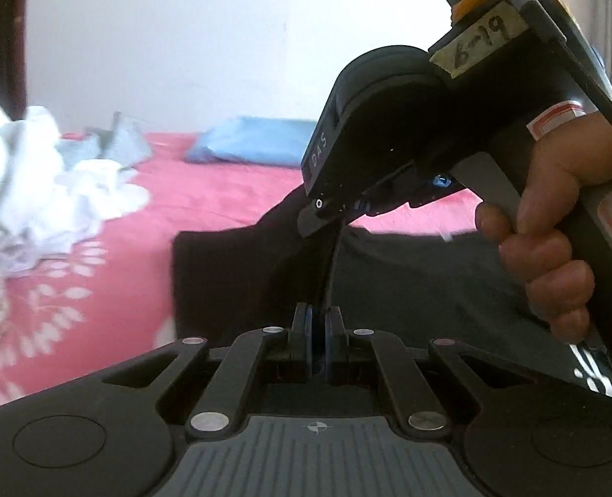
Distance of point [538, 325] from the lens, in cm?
24.2 centimetres
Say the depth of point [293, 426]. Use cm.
6.1 centimetres
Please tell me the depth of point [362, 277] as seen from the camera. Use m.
0.291 metres
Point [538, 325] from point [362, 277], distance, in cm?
14.9 centimetres
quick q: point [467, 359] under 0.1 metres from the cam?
yes
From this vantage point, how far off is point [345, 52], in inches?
49.4 inches
